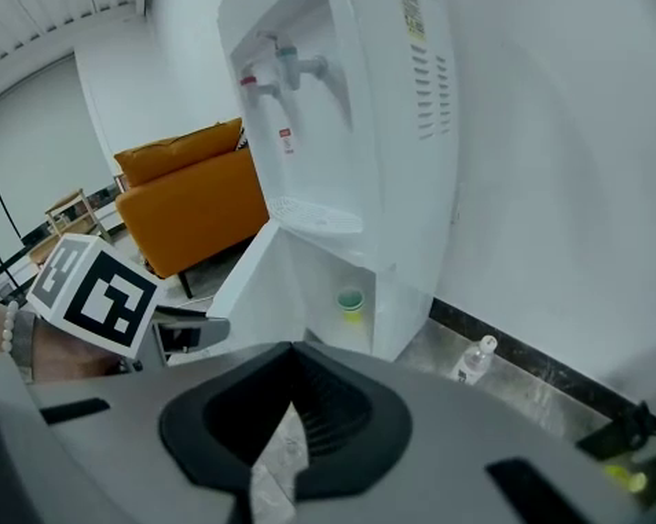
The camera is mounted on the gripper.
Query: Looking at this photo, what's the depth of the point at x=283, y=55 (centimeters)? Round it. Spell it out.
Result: Sixteen centimetres.
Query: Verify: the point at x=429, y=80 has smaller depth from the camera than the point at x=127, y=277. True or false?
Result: False.
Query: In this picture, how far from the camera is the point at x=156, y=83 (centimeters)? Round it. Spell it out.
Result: One hundred forty-five centimetres.
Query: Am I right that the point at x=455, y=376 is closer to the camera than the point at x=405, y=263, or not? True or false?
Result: False.
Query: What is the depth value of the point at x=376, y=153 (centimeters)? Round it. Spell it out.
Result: Eighteen centimetres.
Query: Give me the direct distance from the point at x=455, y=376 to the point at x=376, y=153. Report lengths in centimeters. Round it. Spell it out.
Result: Forty-eight centimetres.
